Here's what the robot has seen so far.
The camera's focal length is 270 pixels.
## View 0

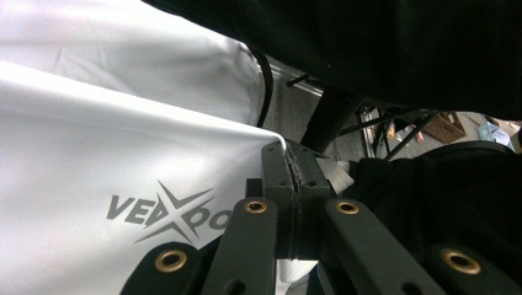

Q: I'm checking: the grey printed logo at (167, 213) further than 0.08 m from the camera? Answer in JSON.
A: {"estimate": true}
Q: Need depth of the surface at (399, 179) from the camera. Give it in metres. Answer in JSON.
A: {"estimate_m": 0.298}
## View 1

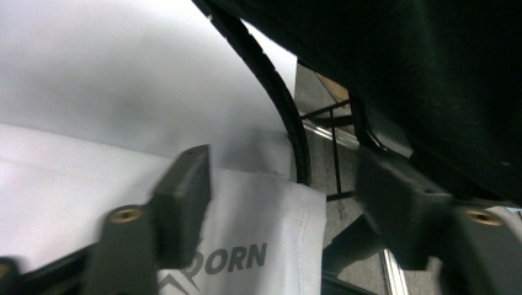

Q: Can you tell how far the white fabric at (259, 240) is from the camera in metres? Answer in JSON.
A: {"estimate_m": 0.126}
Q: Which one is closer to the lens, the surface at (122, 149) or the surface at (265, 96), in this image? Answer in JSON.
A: {"estimate": "surface at (122, 149)"}
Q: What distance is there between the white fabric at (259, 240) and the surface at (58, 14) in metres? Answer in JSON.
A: {"estimate_m": 0.160}
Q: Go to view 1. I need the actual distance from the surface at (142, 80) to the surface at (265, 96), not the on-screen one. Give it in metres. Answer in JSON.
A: {"estimate_m": 0.079}
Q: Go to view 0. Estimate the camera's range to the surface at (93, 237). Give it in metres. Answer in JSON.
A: {"estimate_m": 0.134}
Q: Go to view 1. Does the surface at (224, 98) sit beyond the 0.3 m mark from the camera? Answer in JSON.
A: {"estimate": false}
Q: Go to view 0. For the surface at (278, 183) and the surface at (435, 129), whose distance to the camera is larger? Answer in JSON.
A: {"estimate": "surface at (435, 129)"}
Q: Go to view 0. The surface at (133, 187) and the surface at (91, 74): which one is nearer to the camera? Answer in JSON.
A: {"estimate": "surface at (133, 187)"}
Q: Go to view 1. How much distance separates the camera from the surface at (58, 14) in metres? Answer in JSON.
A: {"estimate_m": 0.143}
